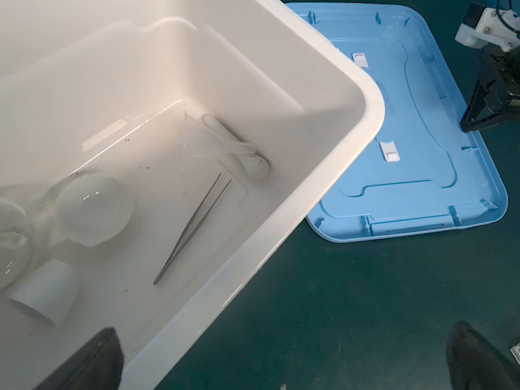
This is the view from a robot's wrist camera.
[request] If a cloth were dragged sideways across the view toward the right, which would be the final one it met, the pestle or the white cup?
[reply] The pestle.
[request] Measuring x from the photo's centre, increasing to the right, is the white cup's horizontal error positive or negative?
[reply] Negative.
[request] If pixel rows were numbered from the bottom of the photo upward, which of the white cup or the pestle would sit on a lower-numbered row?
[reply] The white cup.
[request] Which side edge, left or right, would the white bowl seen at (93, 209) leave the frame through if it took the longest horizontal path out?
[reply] Right.
